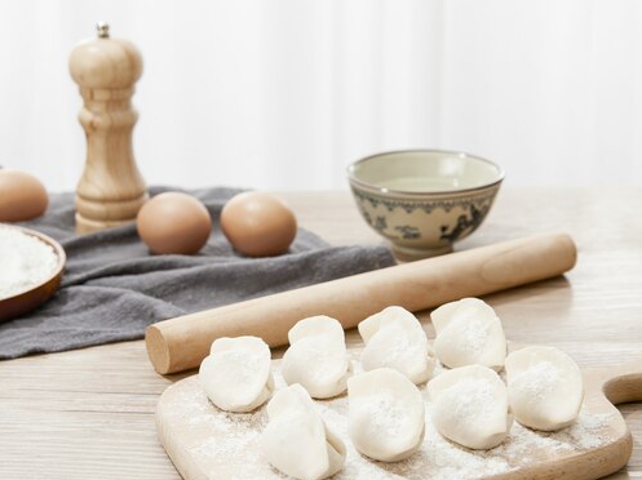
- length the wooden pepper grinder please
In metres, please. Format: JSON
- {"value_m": 0.16}
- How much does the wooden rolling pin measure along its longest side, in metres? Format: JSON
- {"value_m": 0.30}
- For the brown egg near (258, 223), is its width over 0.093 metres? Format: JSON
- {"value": false}
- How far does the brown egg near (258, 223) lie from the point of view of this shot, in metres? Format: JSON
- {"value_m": 1.27}
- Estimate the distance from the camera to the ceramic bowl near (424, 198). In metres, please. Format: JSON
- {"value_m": 1.24}
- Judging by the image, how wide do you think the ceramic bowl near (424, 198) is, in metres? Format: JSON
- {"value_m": 0.11}
